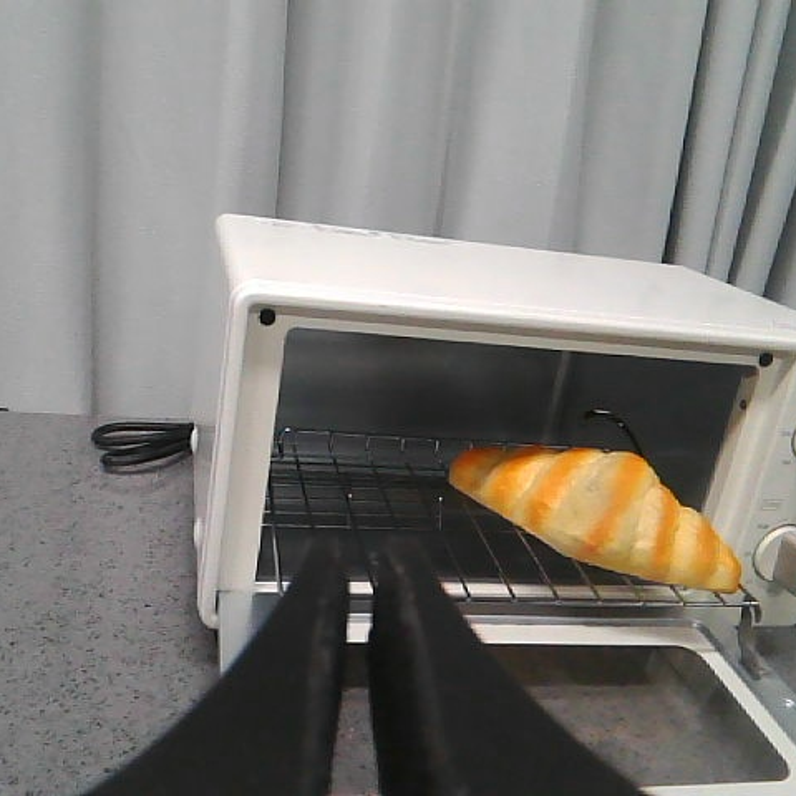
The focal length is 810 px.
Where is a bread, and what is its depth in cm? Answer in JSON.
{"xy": [599, 506], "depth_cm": 41.7}
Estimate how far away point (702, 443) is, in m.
0.48
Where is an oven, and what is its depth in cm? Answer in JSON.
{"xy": [367, 355], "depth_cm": 58.1}
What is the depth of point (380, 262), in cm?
45.5
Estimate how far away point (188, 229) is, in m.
0.70
